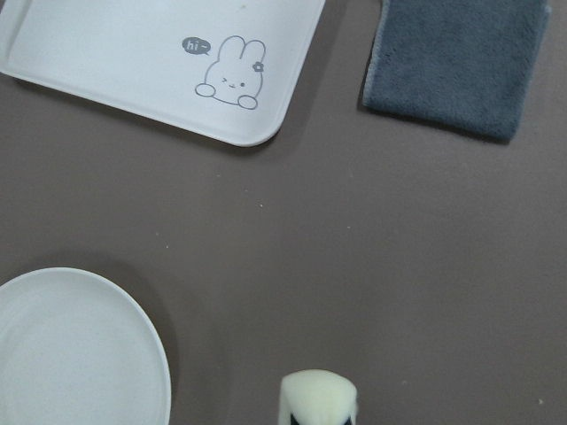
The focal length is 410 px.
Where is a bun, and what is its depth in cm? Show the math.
Location: (319, 399)
Edges: (279, 397), (356, 397)
Size in pixels = 356 − 279 = 77 px
Real size ≈ 3.1 cm
Depth = focal length × real size / size in pixels = 410 × 3.1 / 77 = 16.5 cm
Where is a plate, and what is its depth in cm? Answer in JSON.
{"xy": [72, 345], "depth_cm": 34.8}
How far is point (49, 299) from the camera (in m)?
0.35
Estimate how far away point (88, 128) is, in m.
0.38
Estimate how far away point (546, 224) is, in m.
0.31
